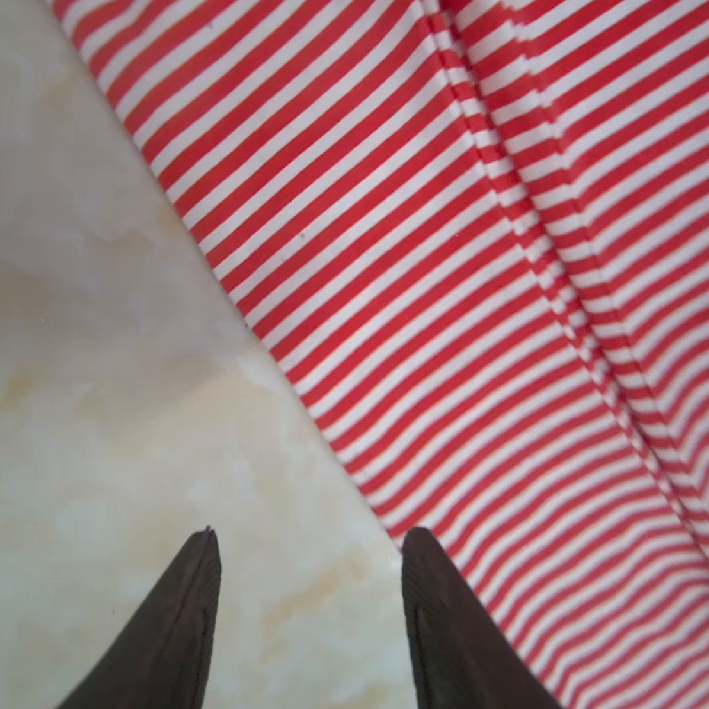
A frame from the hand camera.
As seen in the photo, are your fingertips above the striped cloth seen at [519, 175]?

no

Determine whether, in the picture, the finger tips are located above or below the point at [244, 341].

below

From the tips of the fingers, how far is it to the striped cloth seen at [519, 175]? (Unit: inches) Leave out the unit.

5.1

